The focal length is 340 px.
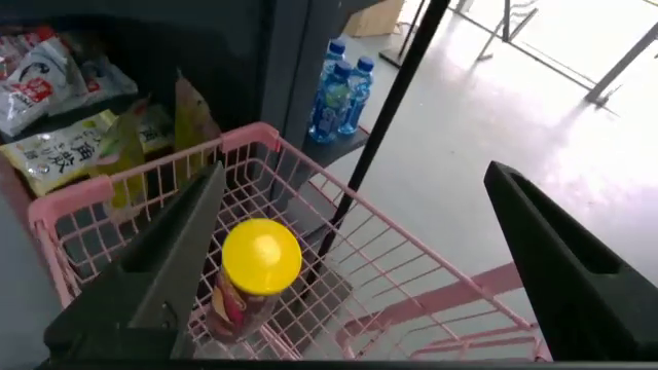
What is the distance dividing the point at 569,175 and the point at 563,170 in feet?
0.142

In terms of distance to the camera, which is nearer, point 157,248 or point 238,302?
point 157,248

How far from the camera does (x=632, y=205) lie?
2071mm

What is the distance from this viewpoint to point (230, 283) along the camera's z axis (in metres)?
0.289

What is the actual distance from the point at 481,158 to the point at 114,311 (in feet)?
6.992

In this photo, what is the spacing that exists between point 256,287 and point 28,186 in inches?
20.07

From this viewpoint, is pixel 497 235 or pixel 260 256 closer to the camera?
pixel 260 256

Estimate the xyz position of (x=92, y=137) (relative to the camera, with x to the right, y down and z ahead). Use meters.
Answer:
(-0.442, -0.088, 0.630)

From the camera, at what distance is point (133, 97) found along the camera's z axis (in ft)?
2.475

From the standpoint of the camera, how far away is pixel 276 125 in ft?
1.847

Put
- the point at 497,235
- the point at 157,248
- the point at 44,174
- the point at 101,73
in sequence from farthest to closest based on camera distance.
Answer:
the point at 497,235
the point at 101,73
the point at 44,174
the point at 157,248

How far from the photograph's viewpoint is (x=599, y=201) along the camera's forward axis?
2014 millimetres

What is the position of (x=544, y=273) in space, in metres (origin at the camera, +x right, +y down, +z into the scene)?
(0.058, 0.024, 0.091)

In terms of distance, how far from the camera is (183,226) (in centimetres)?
9.5

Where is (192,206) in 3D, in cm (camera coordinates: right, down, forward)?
(-4.1, 0.7, 10.2)

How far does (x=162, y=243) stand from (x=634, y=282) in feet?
0.374

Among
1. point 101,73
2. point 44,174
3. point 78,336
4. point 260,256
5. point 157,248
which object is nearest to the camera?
point 78,336

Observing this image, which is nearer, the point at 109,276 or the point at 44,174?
the point at 109,276

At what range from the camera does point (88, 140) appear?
622 millimetres

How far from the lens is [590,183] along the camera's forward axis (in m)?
2.112

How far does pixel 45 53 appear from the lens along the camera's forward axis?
673mm

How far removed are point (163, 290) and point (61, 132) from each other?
710mm
